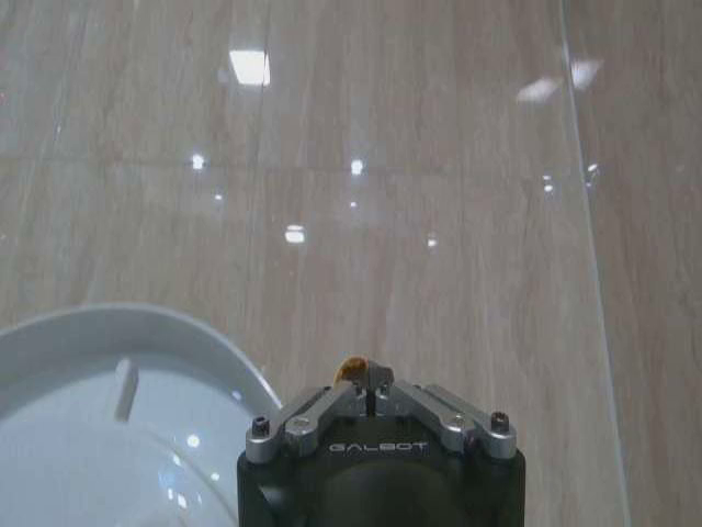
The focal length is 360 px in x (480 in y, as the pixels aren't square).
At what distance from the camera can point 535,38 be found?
574mm

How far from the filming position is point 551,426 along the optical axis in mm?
450

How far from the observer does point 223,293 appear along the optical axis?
47.2 cm

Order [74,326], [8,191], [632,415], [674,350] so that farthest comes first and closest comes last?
[8,191], [632,415], [674,350], [74,326]

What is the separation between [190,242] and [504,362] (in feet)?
1.45

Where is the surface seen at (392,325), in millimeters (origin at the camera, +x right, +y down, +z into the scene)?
(51, 59, 474)

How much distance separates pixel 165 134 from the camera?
51.8cm

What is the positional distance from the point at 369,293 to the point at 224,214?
0.22m

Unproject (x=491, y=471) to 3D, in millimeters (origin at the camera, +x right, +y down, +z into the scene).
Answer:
(46, 51, 116)

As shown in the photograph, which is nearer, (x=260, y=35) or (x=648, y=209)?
(x=648, y=209)

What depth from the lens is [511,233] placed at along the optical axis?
50.5 cm

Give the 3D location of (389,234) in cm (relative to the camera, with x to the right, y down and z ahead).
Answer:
(5.1, -3.5, 50.0)

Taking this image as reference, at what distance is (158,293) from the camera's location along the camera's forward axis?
467mm

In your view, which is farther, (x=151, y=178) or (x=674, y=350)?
(x=151, y=178)

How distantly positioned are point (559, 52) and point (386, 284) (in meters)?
0.41

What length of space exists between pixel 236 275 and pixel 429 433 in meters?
0.40

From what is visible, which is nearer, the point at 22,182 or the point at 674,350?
the point at 674,350

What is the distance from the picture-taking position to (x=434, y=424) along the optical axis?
0.438 feet

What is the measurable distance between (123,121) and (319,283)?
0.35 meters

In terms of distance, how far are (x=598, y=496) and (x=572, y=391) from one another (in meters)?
0.10

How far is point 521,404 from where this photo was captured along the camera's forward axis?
0.46 meters

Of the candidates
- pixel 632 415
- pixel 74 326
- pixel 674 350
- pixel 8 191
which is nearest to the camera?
pixel 74 326

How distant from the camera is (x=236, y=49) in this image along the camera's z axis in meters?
0.55
